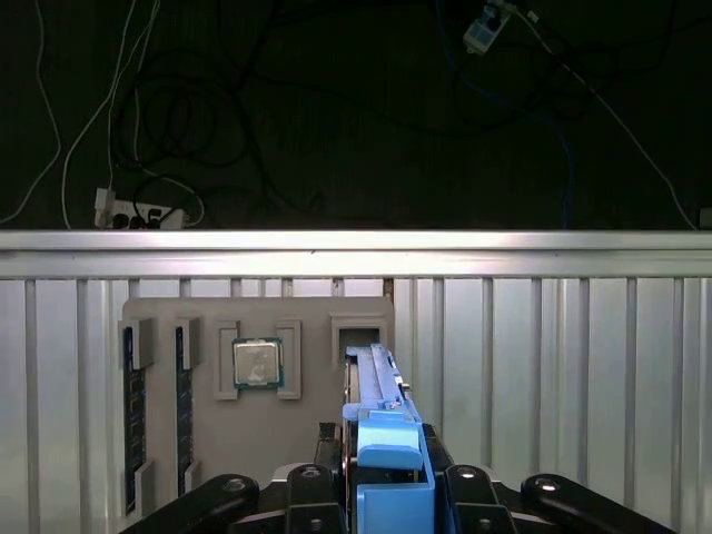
[request] I want the depth gap: how far behind the surface at <397, 492> is the grey tray at pixel <300, 429>? (in cm)
[reply] Around 22.8 cm, I think.
[request] Compute the depth of the processor chip at pixel <256, 364> in camera coordinates. (in cm)
[reply] 32.5 cm.
[request] How far from the camera would you say the surface at <283, 368> is? (in cm)
[reply] About 32.8 cm from the camera.
[request] Along the viewing direction, how far away is the surface at <300, 415>? (in cm)
[reply] Around 33.8 cm.
[request] Range to the surface at <435, 363>? (in cm)
[reply] The surface at <435, 363> sits about 35.3 cm away.
